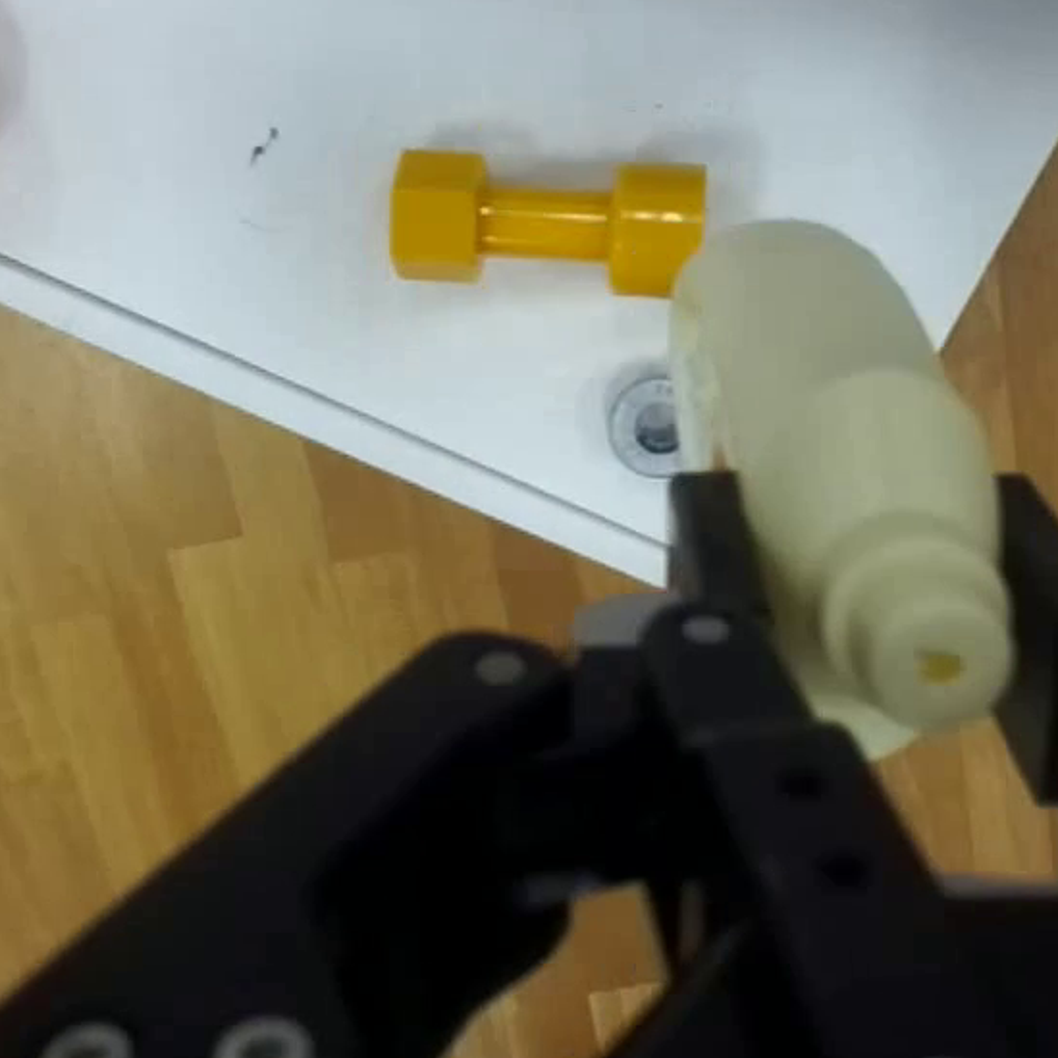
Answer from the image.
Operator: gripper aperture needed for the bottle? I need it in inches. Round it. Answer in JSON.
Robot: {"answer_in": 1}
